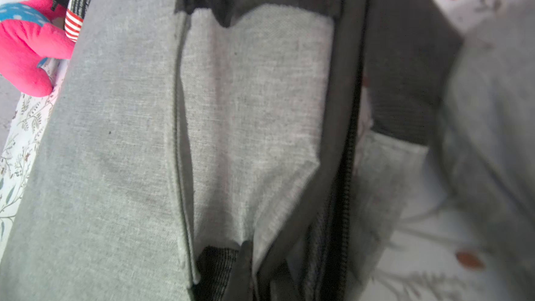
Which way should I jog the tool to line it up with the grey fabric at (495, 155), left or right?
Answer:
Right
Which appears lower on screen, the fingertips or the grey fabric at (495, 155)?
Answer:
The fingertips
